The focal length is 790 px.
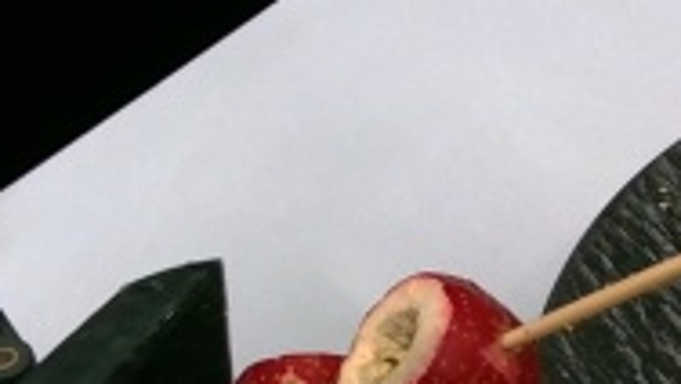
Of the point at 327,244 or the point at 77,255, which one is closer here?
the point at 327,244

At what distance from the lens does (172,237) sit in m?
0.365

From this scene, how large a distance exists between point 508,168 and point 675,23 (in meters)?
0.092

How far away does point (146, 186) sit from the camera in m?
0.409

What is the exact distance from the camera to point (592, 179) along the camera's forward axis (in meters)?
0.265

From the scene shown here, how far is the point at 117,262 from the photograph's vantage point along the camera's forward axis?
36.9 centimetres

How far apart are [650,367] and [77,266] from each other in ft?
0.919

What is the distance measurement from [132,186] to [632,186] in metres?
0.272

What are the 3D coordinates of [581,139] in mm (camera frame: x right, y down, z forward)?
(88, -19, 281)

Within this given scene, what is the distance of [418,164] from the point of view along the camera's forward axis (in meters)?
0.317

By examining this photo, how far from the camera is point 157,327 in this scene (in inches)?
3.20

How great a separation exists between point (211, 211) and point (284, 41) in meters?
0.135

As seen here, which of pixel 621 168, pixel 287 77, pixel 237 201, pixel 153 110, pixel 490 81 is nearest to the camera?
pixel 621 168

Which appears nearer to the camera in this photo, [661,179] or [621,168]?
[661,179]

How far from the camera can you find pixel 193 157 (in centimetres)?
40.9

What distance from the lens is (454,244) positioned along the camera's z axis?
0.274m

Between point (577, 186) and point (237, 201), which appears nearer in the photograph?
point (577, 186)

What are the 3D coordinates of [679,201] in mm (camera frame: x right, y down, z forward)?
(95, 2, 211)

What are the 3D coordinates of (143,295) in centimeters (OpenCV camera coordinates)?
(-2.1, 1.2, 9.0)

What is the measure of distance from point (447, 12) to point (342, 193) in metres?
0.124

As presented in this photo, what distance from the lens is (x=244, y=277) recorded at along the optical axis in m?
0.318

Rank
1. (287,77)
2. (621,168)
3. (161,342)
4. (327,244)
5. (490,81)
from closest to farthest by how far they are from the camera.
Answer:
(161,342), (621,168), (327,244), (490,81), (287,77)

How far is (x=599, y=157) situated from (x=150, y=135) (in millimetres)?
263
